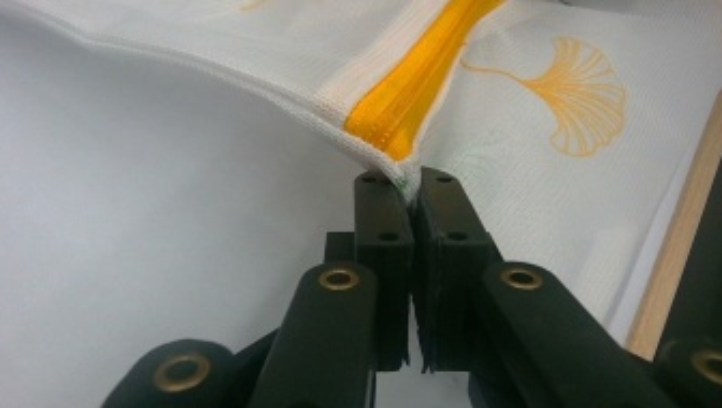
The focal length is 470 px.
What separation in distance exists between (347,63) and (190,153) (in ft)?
0.18

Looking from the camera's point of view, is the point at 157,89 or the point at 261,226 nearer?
the point at 261,226

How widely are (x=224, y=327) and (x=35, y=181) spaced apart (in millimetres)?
71

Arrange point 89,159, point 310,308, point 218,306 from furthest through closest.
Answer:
point 89,159 > point 218,306 > point 310,308

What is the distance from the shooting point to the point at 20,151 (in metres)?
0.14

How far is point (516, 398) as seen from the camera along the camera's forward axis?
2.54 inches

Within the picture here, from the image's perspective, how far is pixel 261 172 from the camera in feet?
0.46

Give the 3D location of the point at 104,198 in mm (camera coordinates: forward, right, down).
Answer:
(133, -72, -1)

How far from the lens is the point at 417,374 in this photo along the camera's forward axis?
4.33 inches

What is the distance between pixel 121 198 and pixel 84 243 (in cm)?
1.6

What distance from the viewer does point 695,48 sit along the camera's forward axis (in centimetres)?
19.1

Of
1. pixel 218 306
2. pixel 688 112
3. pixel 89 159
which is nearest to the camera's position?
pixel 218 306

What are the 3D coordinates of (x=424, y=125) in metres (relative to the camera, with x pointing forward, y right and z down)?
(0.133, 0.018, -0.022)

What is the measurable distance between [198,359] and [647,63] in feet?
0.64

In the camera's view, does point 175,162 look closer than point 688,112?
Yes

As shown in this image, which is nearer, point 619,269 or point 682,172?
point 619,269

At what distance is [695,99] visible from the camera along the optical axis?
178 mm

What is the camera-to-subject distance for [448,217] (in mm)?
90

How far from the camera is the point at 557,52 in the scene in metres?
0.17

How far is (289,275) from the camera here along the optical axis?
12.4cm

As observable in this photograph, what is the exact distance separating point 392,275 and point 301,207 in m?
0.06

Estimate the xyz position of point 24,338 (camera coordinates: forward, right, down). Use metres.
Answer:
(0.110, -0.079, 0.032)

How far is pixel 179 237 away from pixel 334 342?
0.265ft
